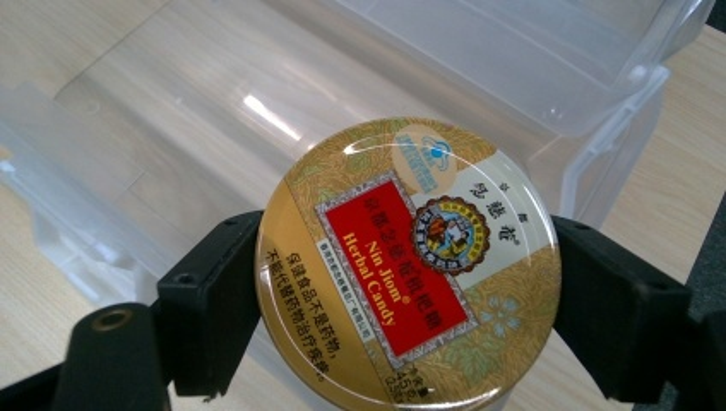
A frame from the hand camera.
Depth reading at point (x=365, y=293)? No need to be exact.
Point (x=365, y=293) sits about 8 cm away.
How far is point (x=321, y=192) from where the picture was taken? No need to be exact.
I'd say 8 cm.
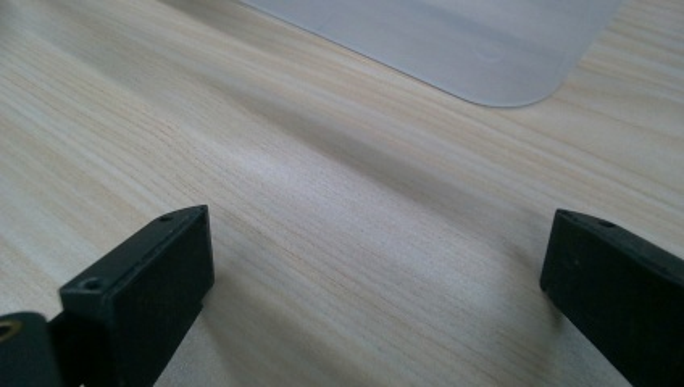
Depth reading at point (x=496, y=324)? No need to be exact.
Point (x=496, y=324) sits about 9 cm away.
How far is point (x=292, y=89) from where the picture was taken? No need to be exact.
I'd say 13 cm.
